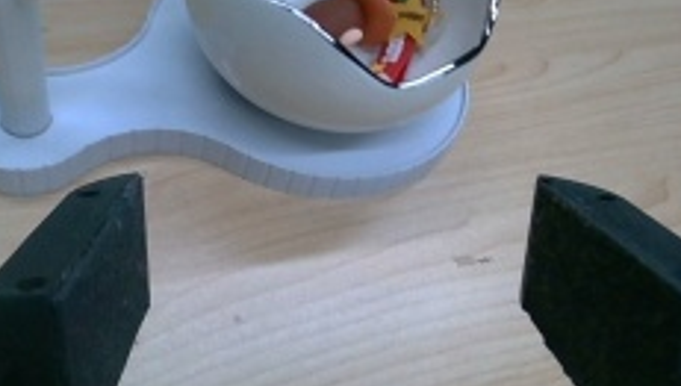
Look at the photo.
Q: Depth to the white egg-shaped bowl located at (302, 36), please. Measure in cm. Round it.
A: 22 centimeters
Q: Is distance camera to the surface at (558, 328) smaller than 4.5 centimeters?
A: no
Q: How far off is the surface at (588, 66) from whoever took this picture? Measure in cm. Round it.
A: 41 centimeters
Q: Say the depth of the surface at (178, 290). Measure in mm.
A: 243 millimeters
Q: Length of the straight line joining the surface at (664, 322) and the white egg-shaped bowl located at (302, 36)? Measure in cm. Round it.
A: 17 centimeters
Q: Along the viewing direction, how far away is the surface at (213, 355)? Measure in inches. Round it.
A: 9 inches
